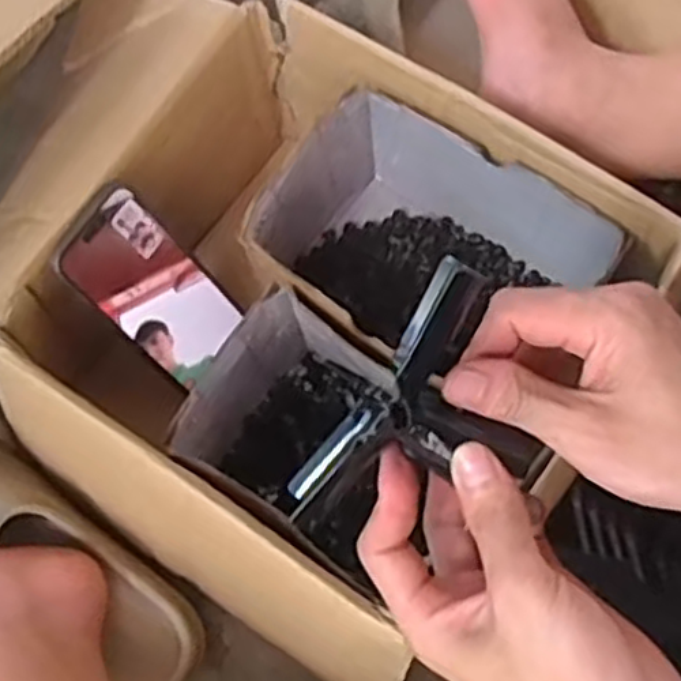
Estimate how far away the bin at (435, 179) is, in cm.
59.9
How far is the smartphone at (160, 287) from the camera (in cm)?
57.5
